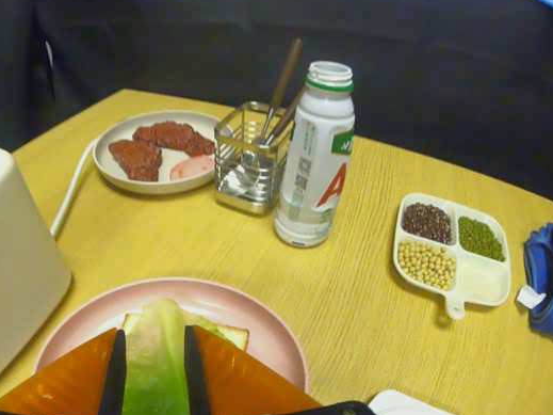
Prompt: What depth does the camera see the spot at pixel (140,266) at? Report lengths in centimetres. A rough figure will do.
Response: ~32cm

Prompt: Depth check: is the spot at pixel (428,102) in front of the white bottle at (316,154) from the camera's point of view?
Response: no

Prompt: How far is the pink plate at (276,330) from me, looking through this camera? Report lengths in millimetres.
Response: ~262mm

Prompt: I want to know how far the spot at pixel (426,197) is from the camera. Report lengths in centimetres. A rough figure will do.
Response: ~42cm

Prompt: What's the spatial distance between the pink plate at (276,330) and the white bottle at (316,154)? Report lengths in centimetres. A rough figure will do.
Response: ~16cm

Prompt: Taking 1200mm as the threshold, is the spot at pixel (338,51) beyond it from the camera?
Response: no

